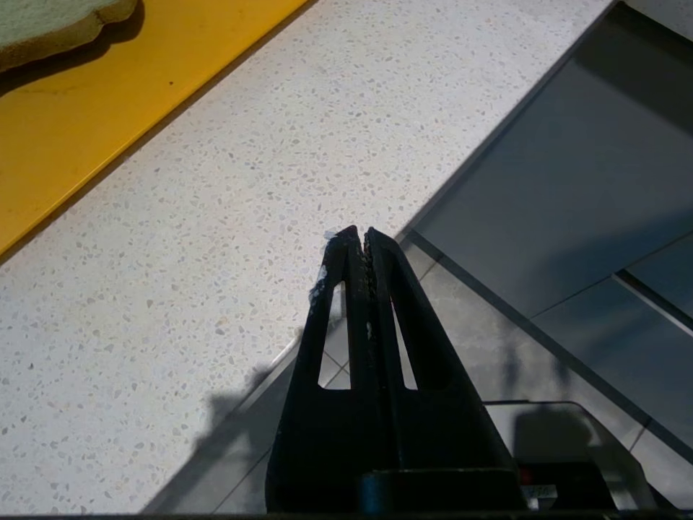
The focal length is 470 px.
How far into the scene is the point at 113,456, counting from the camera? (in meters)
0.241 m
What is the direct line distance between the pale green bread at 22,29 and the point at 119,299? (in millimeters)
188 mm
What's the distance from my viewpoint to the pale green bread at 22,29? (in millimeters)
288 mm
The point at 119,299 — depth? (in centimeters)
27.0 cm
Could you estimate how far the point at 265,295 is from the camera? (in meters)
0.276 m
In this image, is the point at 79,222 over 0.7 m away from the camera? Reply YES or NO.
NO
